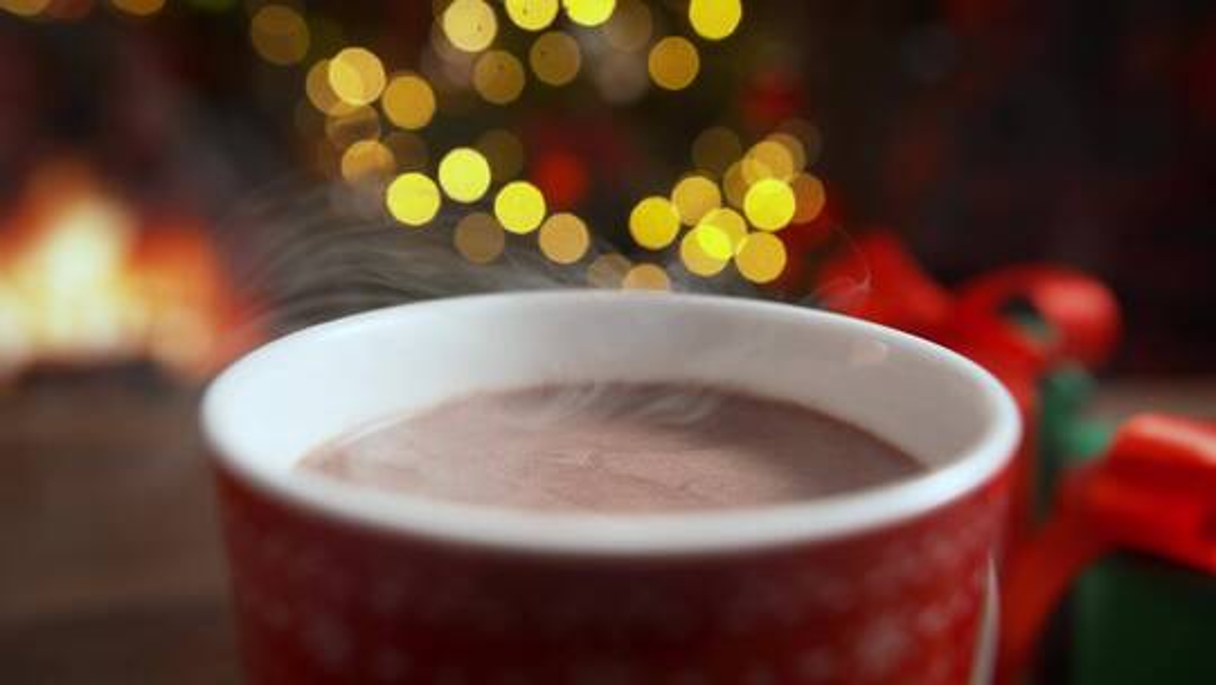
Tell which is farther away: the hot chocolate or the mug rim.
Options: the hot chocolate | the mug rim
the hot chocolate
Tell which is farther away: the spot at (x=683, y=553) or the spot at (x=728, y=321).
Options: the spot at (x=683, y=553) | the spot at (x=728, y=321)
the spot at (x=728, y=321)
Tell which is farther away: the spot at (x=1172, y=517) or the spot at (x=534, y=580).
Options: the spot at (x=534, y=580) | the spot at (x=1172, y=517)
the spot at (x=1172, y=517)
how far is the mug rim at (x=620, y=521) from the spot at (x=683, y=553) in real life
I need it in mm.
7mm
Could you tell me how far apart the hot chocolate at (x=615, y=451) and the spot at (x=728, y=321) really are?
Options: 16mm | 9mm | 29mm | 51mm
29mm
